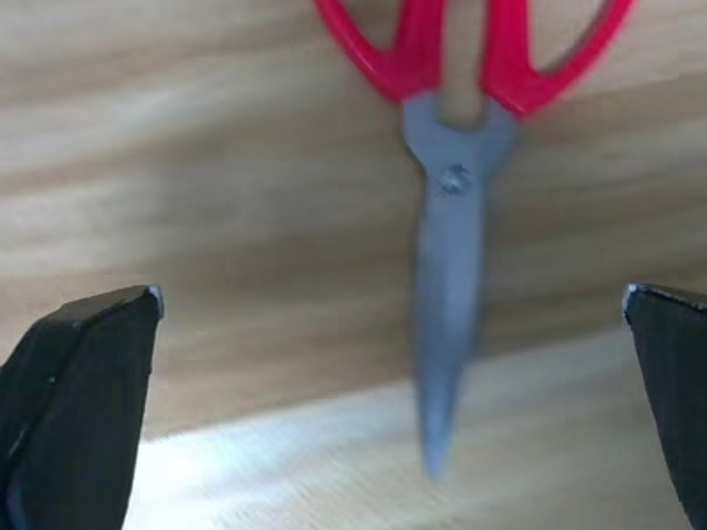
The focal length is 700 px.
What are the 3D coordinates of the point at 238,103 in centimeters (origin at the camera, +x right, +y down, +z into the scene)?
(-2.7, -3.7, 16.1)

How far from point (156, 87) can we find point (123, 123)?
0.44 inches

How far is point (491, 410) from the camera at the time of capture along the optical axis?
0.16m

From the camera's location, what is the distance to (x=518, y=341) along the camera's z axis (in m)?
0.16

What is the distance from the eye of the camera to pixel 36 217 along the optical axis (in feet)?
0.50

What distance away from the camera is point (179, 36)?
16.2cm

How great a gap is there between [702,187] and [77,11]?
156mm

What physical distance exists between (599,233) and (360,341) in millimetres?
63

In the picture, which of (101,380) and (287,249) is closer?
(101,380)

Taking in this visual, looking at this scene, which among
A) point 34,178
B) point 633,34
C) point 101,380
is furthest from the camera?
point 633,34

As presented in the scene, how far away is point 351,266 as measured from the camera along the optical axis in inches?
6.25

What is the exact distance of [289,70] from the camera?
0.16 meters

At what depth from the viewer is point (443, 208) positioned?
0.528ft

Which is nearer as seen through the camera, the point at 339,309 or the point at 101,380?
the point at 101,380

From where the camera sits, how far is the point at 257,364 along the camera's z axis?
0.15 metres

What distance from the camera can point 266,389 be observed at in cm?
15.3

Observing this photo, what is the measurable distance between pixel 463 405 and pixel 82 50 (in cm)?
11.9

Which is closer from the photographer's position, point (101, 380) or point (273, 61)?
point (101, 380)

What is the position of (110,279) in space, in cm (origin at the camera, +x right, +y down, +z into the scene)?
(-5.3, 0.3, 15.2)

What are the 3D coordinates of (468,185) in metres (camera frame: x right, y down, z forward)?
(0.026, -0.018, 0.162)

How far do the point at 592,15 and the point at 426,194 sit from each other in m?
0.07

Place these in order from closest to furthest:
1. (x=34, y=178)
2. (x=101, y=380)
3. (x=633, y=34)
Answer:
(x=101, y=380)
(x=34, y=178)
(x=633, y=34)
